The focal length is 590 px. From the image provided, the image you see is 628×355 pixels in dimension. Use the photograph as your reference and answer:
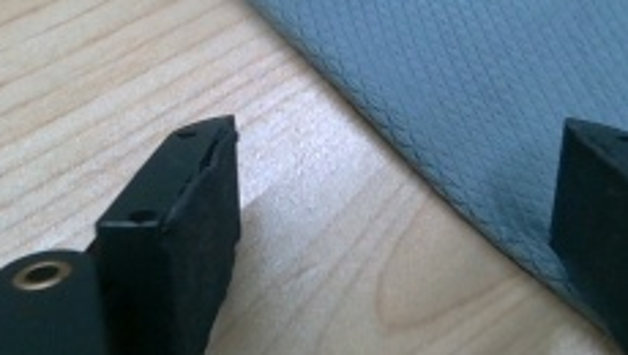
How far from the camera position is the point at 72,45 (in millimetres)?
129

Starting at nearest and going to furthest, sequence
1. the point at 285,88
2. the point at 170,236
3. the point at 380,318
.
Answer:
1. the point at 170,236
2. the point at 380,318
3. the point at 285,88

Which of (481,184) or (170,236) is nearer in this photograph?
(170,236)

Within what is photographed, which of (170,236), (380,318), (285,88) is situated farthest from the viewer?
(285,88)

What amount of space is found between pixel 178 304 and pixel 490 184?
0.066 meters

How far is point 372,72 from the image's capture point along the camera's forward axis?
0.400 feet

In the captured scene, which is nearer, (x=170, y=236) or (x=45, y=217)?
(x=170, y=236)

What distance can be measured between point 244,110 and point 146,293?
0.058 meters

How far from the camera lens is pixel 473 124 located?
4.65 inches

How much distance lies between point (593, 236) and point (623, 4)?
0.076m

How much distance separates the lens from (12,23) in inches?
5.18

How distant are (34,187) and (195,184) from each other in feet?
0.175

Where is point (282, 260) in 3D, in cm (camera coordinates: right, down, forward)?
(-0.5, 1.5, 10.7)

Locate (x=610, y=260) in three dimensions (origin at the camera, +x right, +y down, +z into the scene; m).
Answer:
(0.039, 0.011, 0.078)

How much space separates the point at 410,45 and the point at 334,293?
5.5 centimetres

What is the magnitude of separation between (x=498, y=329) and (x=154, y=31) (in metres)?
0.093

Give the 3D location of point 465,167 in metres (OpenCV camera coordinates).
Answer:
(0.030, -0.002, 0.114)

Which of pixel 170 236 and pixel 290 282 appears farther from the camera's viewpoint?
pixel 290 282

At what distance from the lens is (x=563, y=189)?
8.8 centimetres

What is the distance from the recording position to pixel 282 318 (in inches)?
4.03

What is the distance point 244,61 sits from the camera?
126 mm

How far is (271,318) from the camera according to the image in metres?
0.102

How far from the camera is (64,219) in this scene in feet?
0.364
